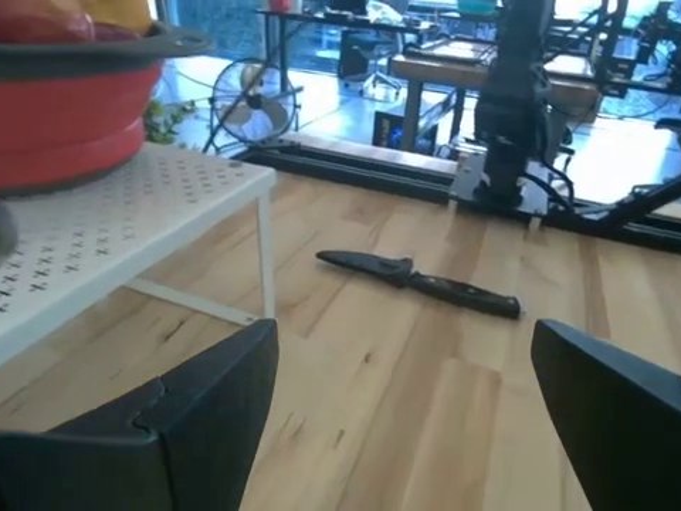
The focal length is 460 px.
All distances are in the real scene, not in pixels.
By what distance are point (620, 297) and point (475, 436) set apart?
0.26 metres

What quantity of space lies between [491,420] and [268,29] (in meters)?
4.28

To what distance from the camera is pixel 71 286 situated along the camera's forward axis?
7.68 inches

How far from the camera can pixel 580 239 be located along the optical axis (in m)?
0.55

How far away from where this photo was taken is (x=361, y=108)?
12.516 ft

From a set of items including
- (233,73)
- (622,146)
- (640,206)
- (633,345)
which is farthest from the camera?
(233,73)

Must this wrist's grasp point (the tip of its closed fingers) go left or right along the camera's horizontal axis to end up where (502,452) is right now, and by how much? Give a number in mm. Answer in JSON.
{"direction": "right", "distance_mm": 87}

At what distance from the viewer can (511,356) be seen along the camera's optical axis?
0.36m

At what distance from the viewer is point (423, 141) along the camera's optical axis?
2.34 meters

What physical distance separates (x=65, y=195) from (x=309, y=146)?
1.658 feet

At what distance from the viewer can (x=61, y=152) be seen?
0.826ft

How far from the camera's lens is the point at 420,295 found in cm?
43.3

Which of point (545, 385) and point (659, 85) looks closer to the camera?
point (545, 385)

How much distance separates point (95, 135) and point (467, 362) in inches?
11.58

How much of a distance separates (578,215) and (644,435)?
0.56 metres

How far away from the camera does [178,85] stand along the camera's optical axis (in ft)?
13.48

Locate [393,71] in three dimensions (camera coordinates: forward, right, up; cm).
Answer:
(174.9, 20.7, 70.2)

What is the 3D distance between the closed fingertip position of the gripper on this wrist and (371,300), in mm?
316

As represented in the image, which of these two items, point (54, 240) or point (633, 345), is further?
point (633, 345)

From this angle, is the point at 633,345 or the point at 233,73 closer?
the point at 633,345

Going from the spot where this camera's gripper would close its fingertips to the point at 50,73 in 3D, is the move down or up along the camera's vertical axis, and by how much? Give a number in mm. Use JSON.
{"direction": "up", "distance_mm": 102}

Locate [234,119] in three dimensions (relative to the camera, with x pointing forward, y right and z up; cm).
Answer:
(318.1, -70.8, 91.9)

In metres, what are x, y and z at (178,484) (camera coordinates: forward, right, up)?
(0.062, -0.022, -0.031)

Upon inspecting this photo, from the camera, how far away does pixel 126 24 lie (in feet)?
0.95

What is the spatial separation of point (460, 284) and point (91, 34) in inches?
13.27

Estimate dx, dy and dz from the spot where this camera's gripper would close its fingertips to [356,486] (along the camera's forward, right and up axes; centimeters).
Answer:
(15.8, -0.8, -11.5)

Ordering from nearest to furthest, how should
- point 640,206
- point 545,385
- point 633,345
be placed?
point 545,385, point 633,345, point 640,206
